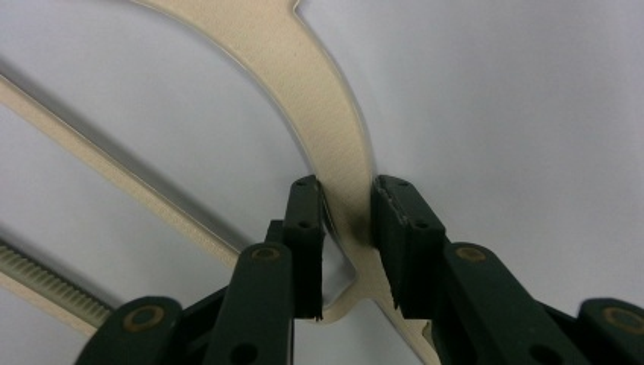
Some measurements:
depth of the point at (x=73, y=298):
9.8 cm
depth of the point at (x=179, y=181):
10.3 cm
depth of the point at (x=301, y=145):
8.4 cm
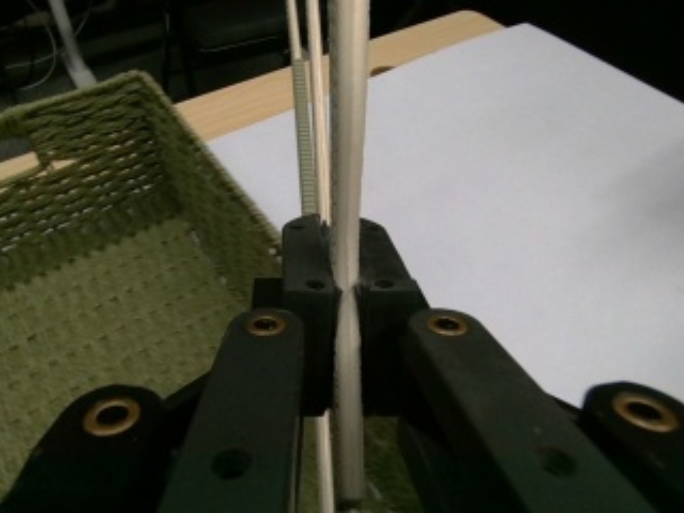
depth of the point at (x=644, y=308):
40.2 cm
depth of the point at (x=189, y=304):
34.5 cm
depth of the point at (x=554, y=276):
41.1 cm
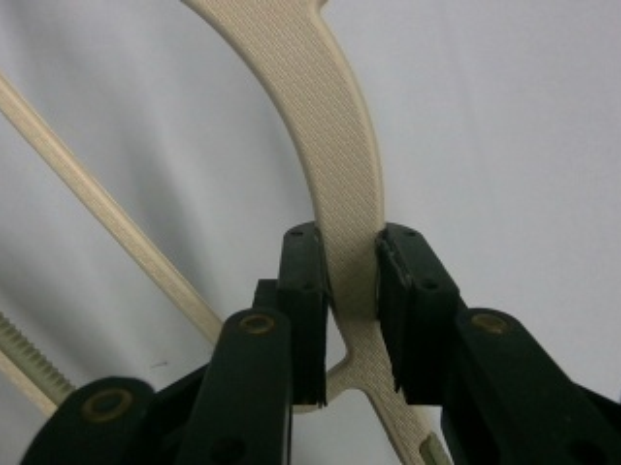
depth of the point at (x=301, y=72):
7.6 cm
depth of the point at (x=144, y=188):
15.5 cm
depth of the point at (x=6, y=272):
13.9 cm
